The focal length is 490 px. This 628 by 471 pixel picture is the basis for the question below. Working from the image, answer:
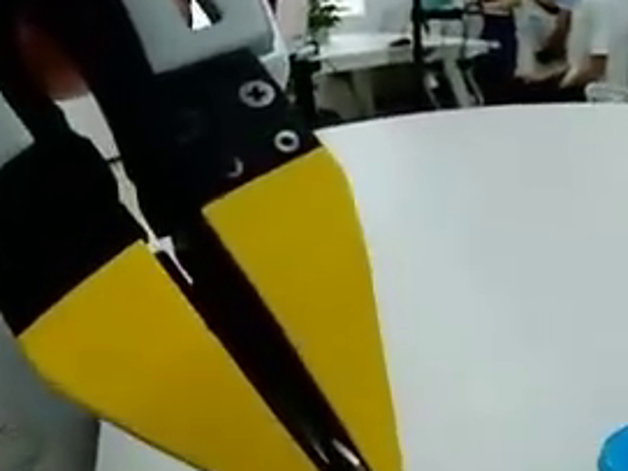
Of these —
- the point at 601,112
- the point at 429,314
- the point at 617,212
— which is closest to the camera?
the point at 429,314

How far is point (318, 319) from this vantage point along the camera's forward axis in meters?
0.06

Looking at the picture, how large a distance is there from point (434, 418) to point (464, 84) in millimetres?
2191

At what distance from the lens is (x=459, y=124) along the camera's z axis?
25.83 inches

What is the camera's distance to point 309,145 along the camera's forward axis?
0.07 m

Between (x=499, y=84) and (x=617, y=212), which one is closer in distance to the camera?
(x=617, y=212)

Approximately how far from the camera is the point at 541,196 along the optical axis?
40.8 cm

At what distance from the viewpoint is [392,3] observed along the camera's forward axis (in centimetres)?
375.6

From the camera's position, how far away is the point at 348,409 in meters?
0.06

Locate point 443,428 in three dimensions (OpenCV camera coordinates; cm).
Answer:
(5.7, 8.5, 20.0)

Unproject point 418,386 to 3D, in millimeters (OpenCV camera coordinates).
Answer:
(50, 73, 227)

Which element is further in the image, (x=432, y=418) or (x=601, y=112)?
(x=601, y=112)

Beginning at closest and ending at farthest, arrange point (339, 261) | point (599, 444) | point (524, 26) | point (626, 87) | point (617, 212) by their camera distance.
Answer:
point (339, 261), point (599, 444), point (617, 212), point (626, 87), point (524, 26)

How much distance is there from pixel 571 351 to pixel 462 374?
63mm

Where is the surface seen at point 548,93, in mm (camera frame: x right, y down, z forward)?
(969, -661, 1911)

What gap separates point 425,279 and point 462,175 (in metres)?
0.20

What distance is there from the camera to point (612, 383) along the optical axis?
7.90 inches

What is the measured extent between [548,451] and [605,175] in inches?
14.55

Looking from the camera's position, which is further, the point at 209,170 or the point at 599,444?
the point at 599,444

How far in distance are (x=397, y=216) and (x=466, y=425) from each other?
22.9 cm

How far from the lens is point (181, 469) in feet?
0.67

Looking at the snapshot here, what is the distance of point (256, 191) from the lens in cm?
6.2

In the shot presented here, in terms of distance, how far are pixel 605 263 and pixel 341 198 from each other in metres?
0.30
